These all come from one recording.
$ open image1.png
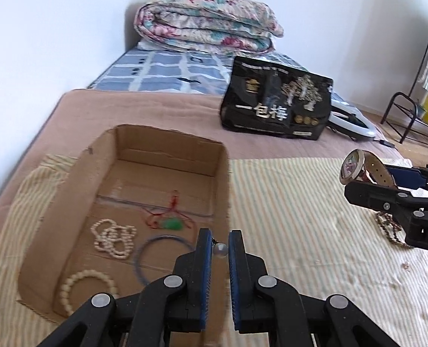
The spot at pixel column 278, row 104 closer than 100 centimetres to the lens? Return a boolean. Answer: true
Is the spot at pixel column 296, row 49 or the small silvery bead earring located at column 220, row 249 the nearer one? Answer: the small silvery bead earring located at column 220, row 249
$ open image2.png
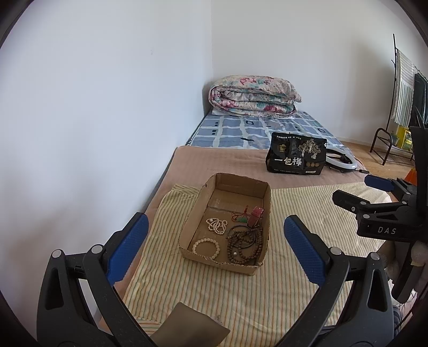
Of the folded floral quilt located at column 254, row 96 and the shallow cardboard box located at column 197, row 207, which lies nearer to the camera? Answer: the shallow cardboard box
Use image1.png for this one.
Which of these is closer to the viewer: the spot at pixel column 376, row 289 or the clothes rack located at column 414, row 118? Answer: the spot at pixel column 376, row 289
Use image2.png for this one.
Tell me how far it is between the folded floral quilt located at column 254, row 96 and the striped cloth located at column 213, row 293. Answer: 126.2 centimetres
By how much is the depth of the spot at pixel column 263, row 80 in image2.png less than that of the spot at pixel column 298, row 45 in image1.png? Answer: 39.1 centimetres
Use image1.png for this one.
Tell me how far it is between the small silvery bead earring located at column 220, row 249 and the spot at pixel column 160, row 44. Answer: 111.4 centimetres
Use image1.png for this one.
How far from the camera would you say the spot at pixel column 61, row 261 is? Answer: 19.3 centimetres
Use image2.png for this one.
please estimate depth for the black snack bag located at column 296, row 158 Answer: 56.2 centimetres
